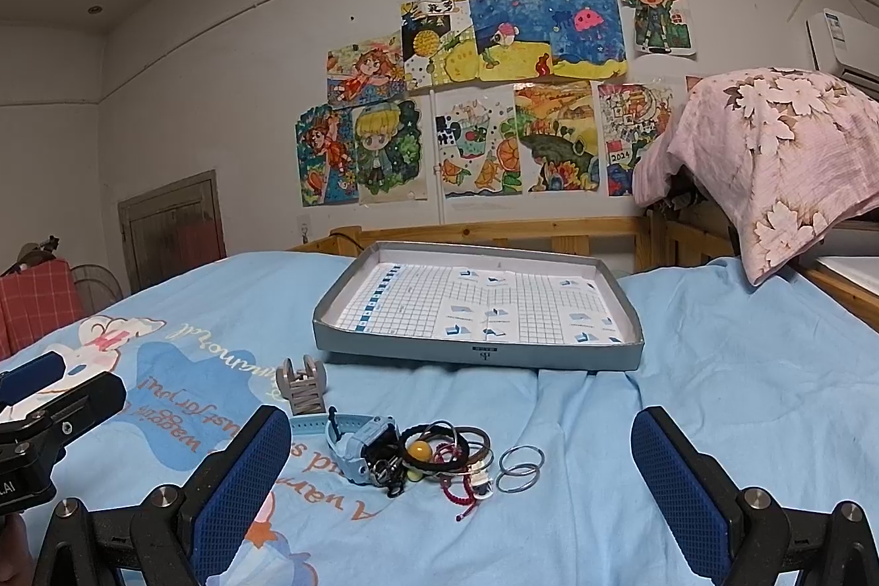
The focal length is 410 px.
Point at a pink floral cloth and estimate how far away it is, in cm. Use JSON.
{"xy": [778, 182], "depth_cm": 41.6}
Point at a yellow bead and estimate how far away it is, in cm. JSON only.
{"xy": [419, 451], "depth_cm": 27.3}
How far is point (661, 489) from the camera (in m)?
0.082
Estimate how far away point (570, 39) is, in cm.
109.7
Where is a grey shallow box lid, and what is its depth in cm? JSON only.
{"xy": [529, 355], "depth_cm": 38.5}
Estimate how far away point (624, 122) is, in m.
1.140
